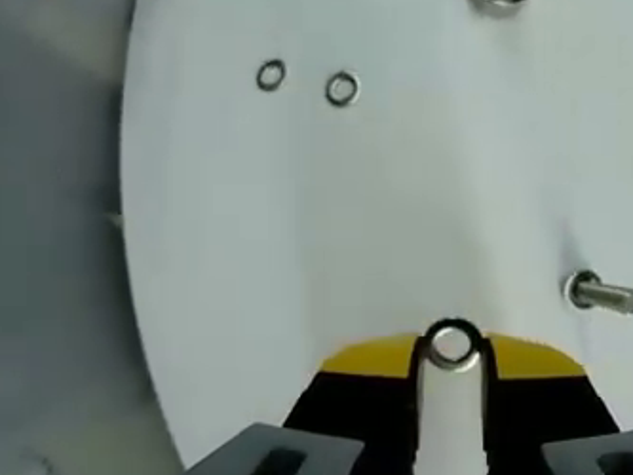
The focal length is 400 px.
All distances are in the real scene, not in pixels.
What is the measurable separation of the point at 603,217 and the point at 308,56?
0.175 metres

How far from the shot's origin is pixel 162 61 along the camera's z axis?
23.7 centimetres

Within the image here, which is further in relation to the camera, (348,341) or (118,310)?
(118,310)

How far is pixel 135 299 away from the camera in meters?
0.231

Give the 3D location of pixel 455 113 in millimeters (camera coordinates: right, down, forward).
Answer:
(66, -60, 179)

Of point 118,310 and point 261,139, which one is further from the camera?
point 118,310

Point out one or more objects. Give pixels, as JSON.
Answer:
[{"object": "steel ring washer", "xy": [455, 346]}]

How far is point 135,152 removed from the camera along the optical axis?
0.777 ft

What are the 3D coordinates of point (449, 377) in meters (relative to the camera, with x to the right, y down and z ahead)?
(0.058, 0.067, 0.175)

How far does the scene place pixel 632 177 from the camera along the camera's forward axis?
0.494 ft

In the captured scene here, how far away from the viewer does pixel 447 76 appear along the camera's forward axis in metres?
0.181

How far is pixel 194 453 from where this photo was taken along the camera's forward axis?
0.712 ft

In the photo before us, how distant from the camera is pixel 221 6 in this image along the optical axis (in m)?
0.226

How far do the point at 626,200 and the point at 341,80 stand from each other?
0.518 feet

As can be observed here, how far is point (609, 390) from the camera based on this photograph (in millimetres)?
151

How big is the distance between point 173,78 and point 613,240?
0.868 ft
